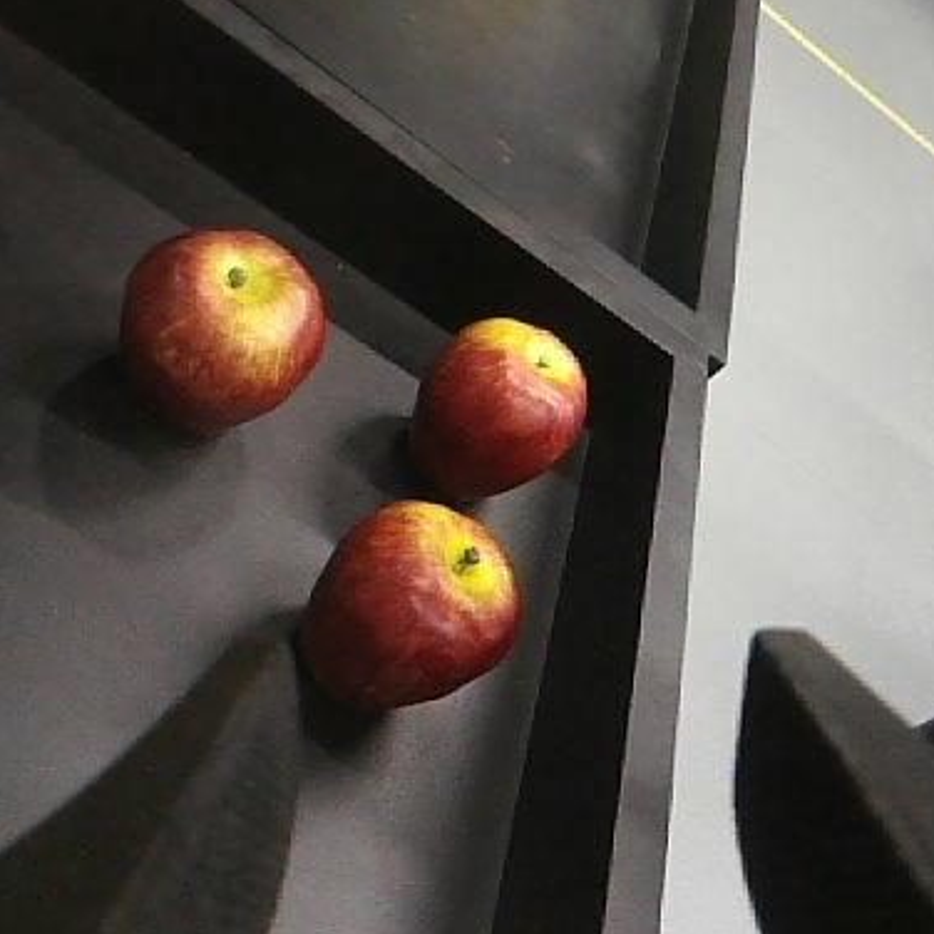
Operator: How far ahead, along the approach direction, is the brighter red apple @ [224, 319] from the gripper fingers, in cm? No need to be exact.
Robot: 35 centimetres
Operator: Should the jaws be shifted right to match up with the brighter red apple @ [224, 319]?
Robot: Nope
